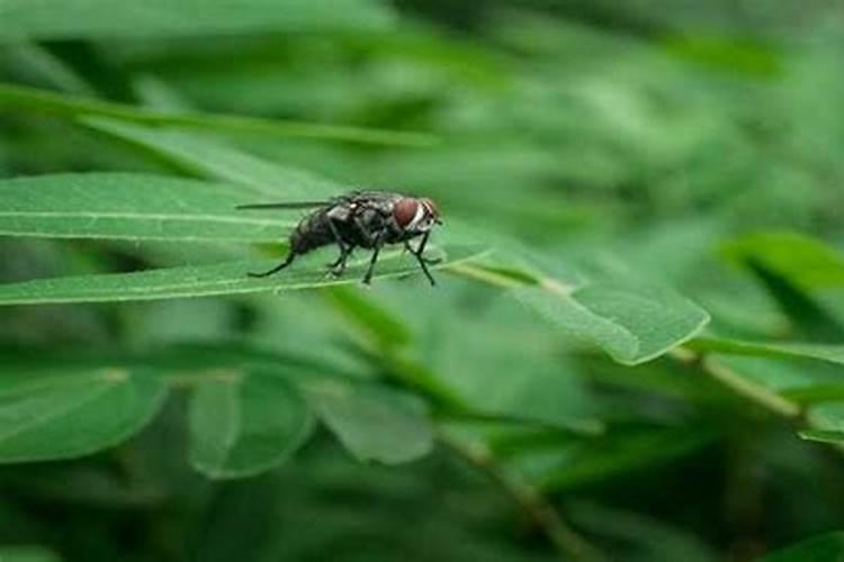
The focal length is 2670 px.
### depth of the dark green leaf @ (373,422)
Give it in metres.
Roughly 0.155 meters

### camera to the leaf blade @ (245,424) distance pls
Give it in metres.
Roughly 0.148 meters

